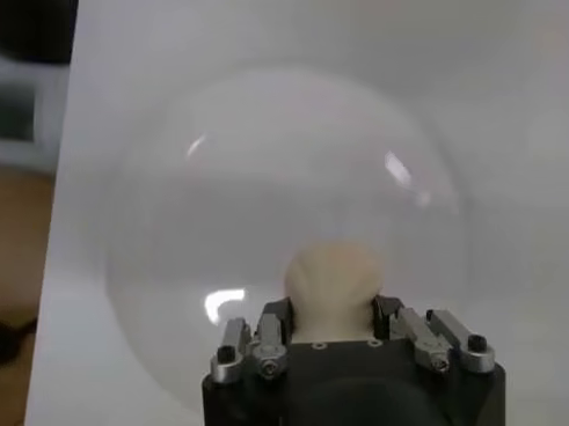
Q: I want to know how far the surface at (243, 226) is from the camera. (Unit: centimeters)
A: 35.0cm
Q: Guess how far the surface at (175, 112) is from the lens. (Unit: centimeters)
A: 35.8cm
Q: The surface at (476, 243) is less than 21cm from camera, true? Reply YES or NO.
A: NO
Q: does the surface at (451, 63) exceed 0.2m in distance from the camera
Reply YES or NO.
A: YES
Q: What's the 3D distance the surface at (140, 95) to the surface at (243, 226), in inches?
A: 6.0in
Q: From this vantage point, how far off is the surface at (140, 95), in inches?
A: 14.1in
